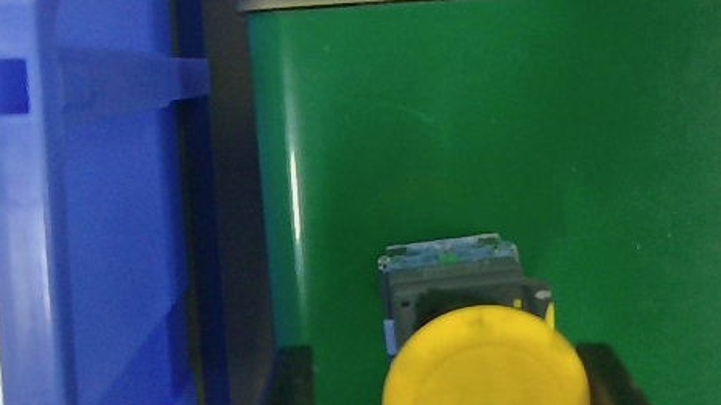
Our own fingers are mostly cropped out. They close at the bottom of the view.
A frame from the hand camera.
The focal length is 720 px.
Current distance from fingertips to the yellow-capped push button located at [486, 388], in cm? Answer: ~2.1 centimeters
